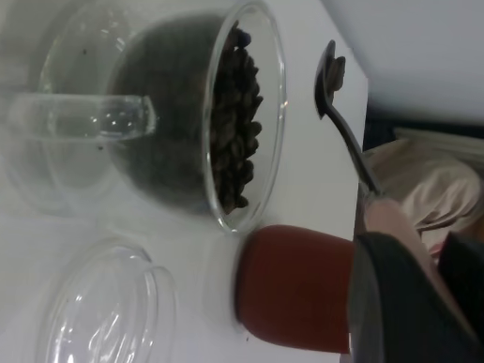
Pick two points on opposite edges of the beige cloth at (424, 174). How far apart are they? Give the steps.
Actual span ≈ 23.5 cm
Edges: (398, 139), (464, 227)
Apparent span = √((464 - 398)² + (227 - 139)²) = 110 px
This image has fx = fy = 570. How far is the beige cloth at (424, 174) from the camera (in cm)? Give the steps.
Distance = focal length × actual span / apparent span = 570 × 23.5 / 110 = 121.8 cm
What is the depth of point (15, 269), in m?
0.227
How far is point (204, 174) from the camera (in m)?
0.179
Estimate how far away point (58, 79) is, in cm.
23.2
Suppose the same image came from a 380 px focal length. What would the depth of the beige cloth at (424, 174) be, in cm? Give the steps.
Distance = focal length × actual span / apparent span = 380 × 23.5 / 110 = 81.2 cm
